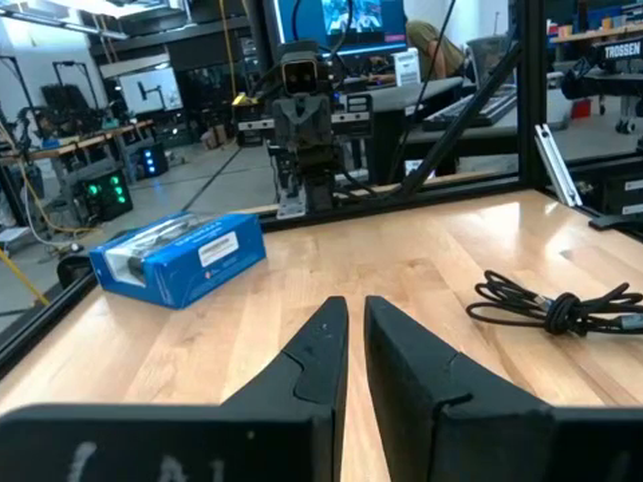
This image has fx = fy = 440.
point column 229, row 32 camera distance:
5.668 meters
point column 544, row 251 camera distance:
0.521 meters
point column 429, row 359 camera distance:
0.071 meters
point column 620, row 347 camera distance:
0.343 meters
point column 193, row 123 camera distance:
5.801 meters
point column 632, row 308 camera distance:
0.346 meters
